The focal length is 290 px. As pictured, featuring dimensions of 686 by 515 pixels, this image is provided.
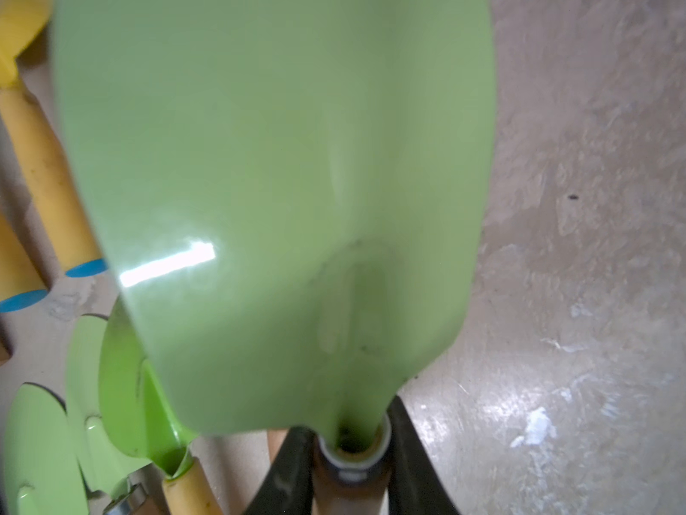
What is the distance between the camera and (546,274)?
127 mm

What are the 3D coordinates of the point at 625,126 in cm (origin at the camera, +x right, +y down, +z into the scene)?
(11.9, -5.1, 11.8)

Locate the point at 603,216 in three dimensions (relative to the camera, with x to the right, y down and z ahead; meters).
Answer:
(0.112, -0.016, 0.121)

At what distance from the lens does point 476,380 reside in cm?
13.5

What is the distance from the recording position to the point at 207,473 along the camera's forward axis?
174 mm

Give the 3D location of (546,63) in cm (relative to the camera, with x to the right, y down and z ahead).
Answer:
(9.0, -8.0, 12.4)

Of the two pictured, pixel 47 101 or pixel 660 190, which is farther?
pixel 47 101

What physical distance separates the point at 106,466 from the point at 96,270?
0.107 m

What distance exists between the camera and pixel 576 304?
0.124 m

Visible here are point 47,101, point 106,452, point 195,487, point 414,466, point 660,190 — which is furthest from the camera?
point 47,101

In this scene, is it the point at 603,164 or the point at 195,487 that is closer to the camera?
the point at 603,164

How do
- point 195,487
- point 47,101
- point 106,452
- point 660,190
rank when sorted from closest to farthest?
1. point 660,190
2. point 195,487
3. point 106,452
4. point 47,101

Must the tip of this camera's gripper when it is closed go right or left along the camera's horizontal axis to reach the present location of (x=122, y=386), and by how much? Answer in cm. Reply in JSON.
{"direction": "left", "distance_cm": 11.6}

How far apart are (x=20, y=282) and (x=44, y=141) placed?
83mm

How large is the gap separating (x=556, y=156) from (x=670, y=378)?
98 mm

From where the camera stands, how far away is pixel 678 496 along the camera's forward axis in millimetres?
117

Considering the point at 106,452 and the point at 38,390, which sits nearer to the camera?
the point at 106,452

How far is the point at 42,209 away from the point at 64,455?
0.480 ft

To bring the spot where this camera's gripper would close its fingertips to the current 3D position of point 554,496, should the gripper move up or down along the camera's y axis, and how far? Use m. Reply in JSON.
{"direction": "down", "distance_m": 0.051}

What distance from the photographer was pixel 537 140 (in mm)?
126

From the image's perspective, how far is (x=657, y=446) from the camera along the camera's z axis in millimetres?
118

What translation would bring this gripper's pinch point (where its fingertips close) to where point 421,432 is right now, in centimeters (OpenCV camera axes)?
(3.6, 3.1, 4.6)

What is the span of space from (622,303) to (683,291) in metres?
0.022

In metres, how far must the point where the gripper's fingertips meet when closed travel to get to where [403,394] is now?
0.057

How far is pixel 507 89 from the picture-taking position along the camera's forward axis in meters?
0.128

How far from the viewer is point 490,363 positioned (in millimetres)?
133

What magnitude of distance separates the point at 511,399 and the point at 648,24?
159 millimetres
